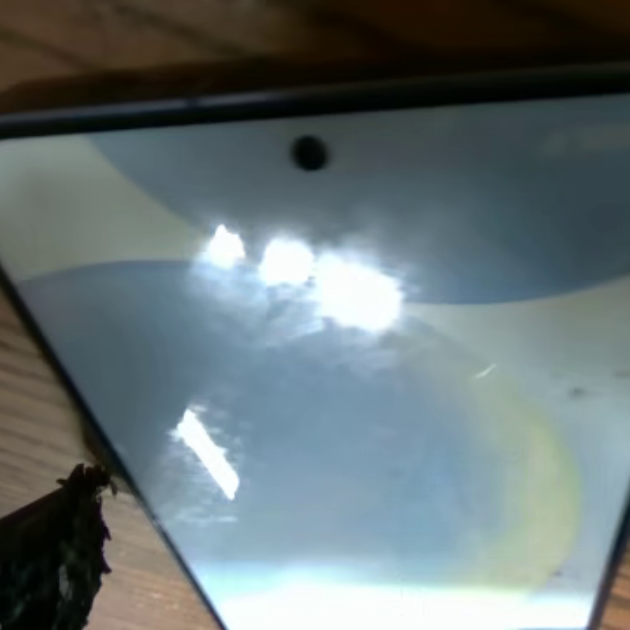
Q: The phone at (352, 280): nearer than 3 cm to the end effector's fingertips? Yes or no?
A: no
